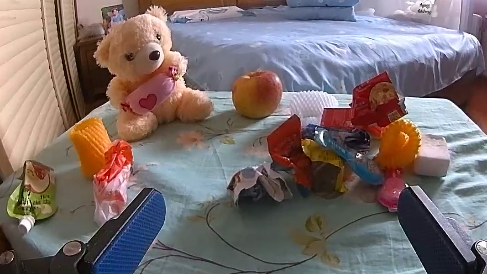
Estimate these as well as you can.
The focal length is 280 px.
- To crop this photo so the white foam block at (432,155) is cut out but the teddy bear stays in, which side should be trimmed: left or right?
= right
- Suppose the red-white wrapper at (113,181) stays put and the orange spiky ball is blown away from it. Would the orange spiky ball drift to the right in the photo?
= yes
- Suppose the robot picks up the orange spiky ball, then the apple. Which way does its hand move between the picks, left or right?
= left
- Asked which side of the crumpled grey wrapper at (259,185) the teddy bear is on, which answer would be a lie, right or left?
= right
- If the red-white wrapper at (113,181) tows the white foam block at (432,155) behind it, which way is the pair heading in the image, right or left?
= left
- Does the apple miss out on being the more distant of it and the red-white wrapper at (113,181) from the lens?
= no
